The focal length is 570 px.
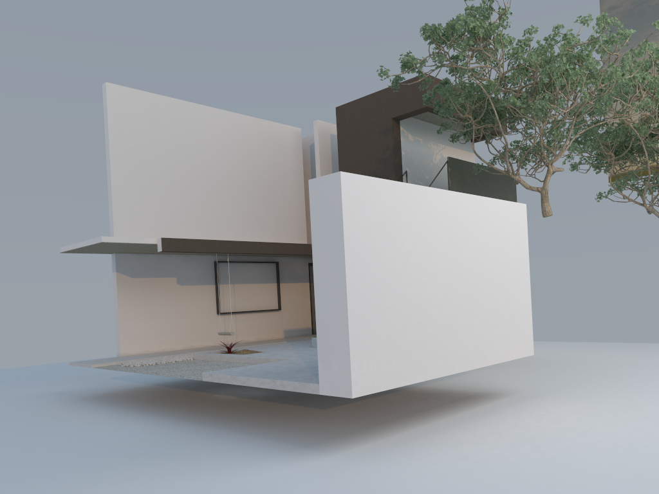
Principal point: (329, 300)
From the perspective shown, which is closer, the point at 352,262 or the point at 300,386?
the point at 352,262

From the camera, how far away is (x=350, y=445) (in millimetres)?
6487

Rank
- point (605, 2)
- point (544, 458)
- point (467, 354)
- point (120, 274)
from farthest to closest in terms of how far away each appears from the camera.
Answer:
point (605, 2), point (120, 274), point (467, 354), point (544, 458)

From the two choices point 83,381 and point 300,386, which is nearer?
point 300,386

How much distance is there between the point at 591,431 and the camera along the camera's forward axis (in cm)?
655

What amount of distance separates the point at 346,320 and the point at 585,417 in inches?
143

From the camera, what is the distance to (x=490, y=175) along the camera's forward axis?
13938mm

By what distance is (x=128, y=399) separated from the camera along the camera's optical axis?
1067 centimetres

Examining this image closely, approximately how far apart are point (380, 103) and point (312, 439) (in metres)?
9.13

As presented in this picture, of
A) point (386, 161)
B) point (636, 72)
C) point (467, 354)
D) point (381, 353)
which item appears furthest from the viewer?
point (386, 161)

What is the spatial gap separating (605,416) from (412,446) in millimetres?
2777

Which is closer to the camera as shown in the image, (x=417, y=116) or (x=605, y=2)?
(x=417, y=116)

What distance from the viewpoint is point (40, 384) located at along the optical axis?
1361cm

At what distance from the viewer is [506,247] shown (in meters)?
8.35

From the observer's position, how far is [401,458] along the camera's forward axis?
19.2 feet

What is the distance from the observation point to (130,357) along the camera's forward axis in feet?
37.9

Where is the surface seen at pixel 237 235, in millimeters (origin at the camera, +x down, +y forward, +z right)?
(-1629, 14244, -2315)

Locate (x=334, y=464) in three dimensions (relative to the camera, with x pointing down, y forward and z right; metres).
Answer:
(1.67, 5.77, 0.06)

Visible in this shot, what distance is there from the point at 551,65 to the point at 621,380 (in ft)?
17.8

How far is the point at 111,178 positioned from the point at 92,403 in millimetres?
4750

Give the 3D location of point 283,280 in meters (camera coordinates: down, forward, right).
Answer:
(-0.54, 15.28, -1.24)

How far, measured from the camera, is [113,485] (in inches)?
216

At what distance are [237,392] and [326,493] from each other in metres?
6.07
